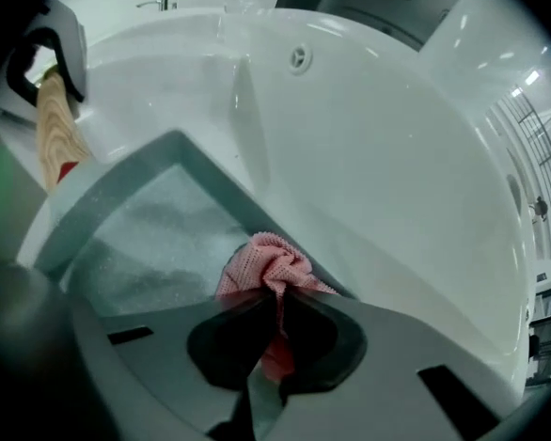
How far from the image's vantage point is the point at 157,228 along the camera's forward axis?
0.088 m

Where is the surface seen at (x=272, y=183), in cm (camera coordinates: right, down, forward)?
(-0.4, -4.1, 15.4)

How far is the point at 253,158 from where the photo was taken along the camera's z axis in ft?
0.522

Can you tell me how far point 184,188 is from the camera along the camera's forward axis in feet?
0.335

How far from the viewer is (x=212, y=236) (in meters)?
0.106

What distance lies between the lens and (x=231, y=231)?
4.46 inches

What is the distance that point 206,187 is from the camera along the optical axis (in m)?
0.110

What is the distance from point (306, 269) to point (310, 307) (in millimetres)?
38

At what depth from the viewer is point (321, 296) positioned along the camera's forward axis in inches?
3.25

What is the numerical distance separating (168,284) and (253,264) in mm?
65

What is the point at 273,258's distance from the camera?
0.110m

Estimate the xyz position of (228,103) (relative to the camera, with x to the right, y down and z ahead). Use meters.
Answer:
(-0.067, -0.159, 0.156)

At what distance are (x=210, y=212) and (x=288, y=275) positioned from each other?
79mm

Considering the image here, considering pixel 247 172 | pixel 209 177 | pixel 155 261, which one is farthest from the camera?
pixel 247 172

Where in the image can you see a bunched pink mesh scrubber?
[266, 271]

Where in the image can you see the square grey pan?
[134,233]

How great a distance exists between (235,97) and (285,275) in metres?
0.218

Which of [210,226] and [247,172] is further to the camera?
[247,172]

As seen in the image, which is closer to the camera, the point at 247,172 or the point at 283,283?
the point at 283,283
